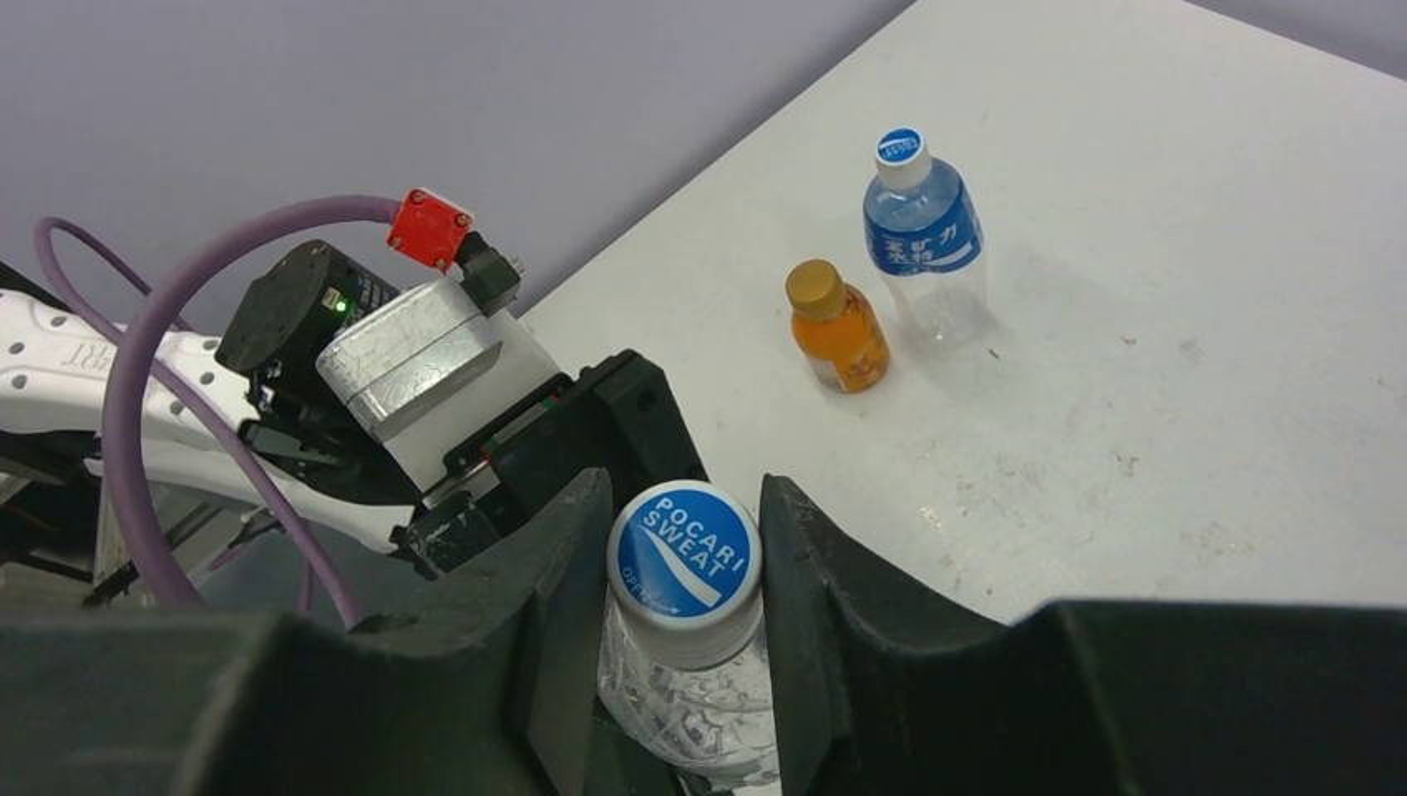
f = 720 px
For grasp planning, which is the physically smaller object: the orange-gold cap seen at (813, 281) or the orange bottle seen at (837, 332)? the orange-gold cap
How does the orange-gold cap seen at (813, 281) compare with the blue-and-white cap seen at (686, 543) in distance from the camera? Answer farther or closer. farther
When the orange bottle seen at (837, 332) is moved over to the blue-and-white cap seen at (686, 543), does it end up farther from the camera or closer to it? closer
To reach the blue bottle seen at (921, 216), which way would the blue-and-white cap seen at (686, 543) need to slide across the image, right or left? right
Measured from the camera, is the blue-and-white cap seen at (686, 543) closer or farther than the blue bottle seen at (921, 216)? closer
